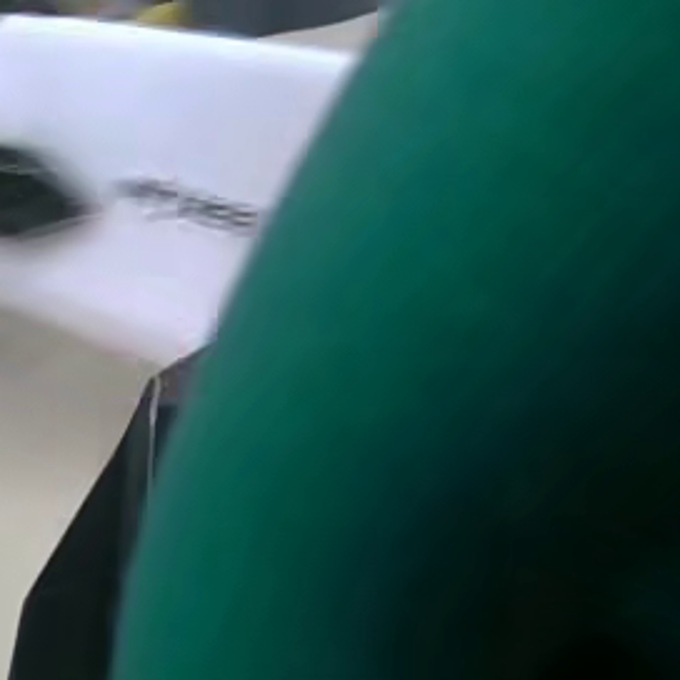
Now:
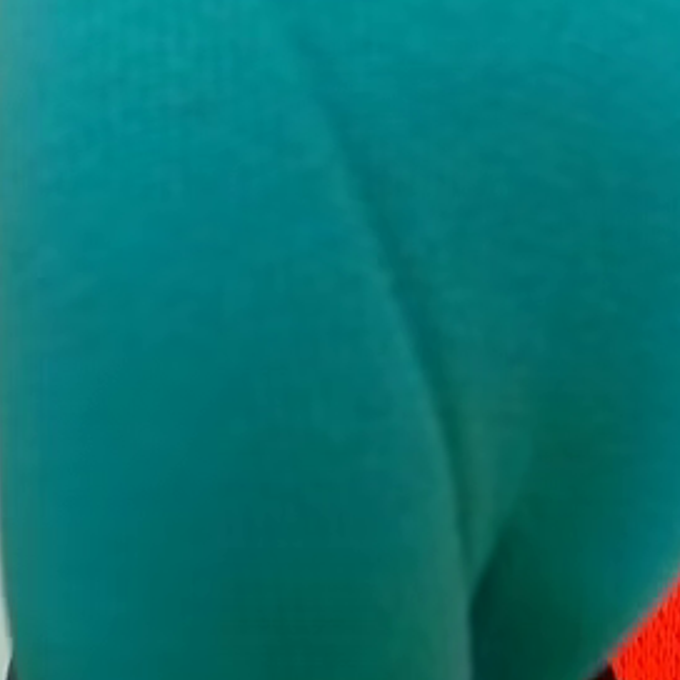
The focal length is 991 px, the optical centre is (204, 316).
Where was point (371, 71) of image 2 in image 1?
out of view
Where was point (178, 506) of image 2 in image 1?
out of view
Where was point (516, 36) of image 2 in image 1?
out of view
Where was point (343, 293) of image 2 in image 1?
out of view
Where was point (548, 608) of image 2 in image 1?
out of view
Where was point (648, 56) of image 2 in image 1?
out of view
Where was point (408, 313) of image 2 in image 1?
out of view
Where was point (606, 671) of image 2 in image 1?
out of view
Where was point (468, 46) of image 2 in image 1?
out of view
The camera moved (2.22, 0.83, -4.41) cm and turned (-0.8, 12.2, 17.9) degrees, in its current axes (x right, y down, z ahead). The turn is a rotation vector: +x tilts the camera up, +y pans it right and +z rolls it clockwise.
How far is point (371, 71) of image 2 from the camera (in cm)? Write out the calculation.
Same point in image 1: out of view, so can't triangulate
Estimated depth ≈ 5.4 cm
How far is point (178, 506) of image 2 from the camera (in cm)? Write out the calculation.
Same point in image 1: out of view, so can't triangulate
Estimated depth ≈ 5.3 cm
